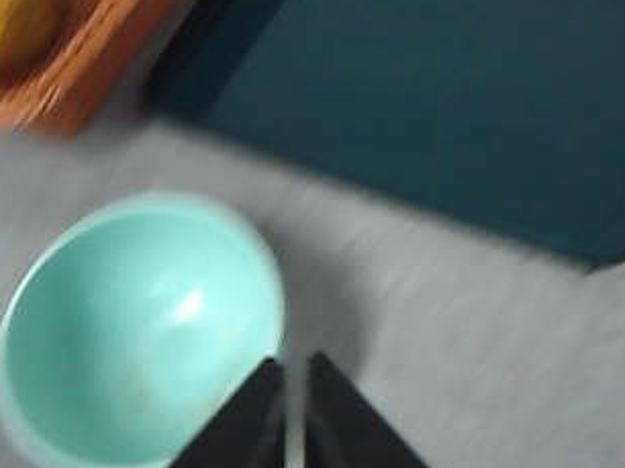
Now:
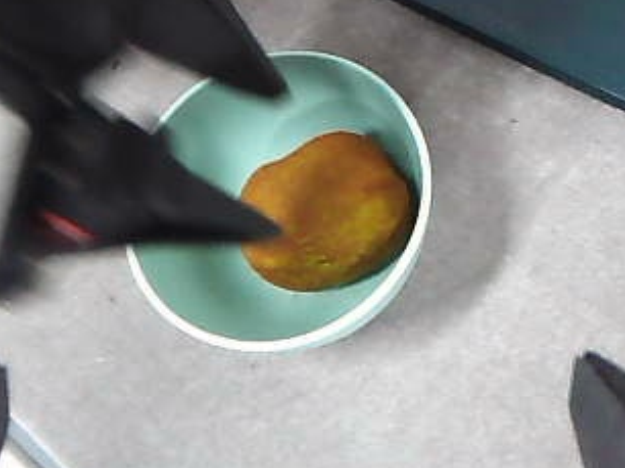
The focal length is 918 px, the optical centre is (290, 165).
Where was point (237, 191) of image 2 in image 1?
[109, 342]
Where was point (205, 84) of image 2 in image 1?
[67, 243]
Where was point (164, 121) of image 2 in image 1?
[31, 281]
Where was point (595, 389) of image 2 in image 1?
on the gripper
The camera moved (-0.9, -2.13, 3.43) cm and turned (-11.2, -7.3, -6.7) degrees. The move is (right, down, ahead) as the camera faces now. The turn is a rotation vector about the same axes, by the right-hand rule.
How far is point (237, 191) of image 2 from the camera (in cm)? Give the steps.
Match in image 1: (109, 342)
Lens distortion: small
With the camera's turn undone = (109, 342) rotated by (11.2, 7.3, 6.7) degrees = (222, 144)
Shift in y = 144 - 191 = -47 px
Pixels from centre = 144 - 165 = -21 px
Depth = (focal length * move down - pixels from centre * move ahead) / shift = (918 * (-2.13) - (-21) * 3.43) / (-47) = (-1955.34 - (-72.03)) / (-47) = -1883.31 / (-47) = 40.1 cm
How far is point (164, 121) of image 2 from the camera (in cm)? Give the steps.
Match in image 1: (31, 281)
Lens distortion: small
With the camera's turn undone = (31, 281) rotated by (11.2, 7.3, 6.7) degrees = (153, 77)
Shift in y = 77 - 121 = -44 px
Pixels from centre = 77 - 165 = -88 px
Depth = (focal length * move down - pixels from centre * move ahead) / shift = (918 * (-2.13) - (-88) * 3.43) / (-44) = (-1955.34 - (-301.84)) / (-44) = -1653.5 / (-44) = 37.6 cm
